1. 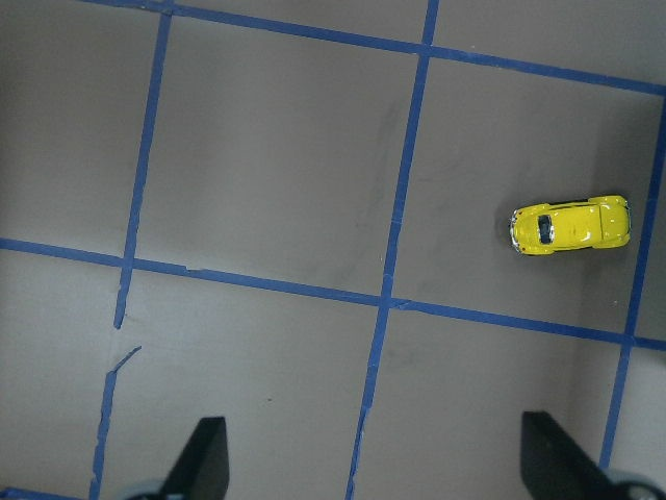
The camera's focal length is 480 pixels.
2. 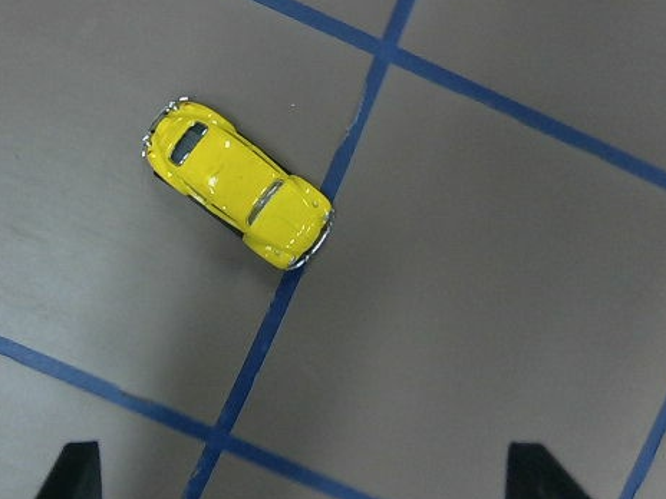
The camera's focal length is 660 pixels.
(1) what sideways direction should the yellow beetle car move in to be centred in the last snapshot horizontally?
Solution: right
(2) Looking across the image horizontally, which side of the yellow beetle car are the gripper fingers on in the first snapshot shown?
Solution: left
